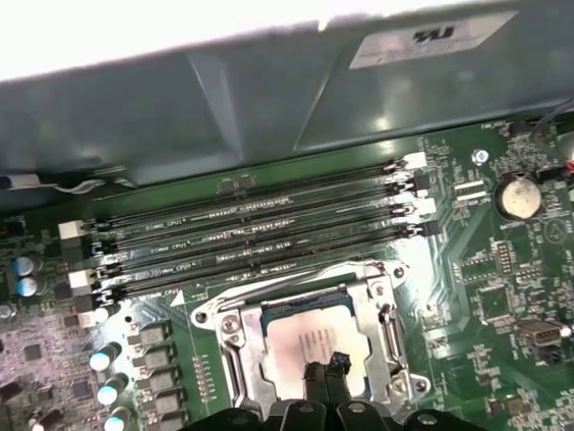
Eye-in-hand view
### What depth does the camera see the spot at x=363, y=365 at in centimeters?
18.4

### what is distance of the spot at x=320, y=386 to the camera
I need it in centimeters.
13.3

### Does the spot at x=48, y=374 lie farther from the camera than the spot at x=53, y=139? (Y/N)
Y

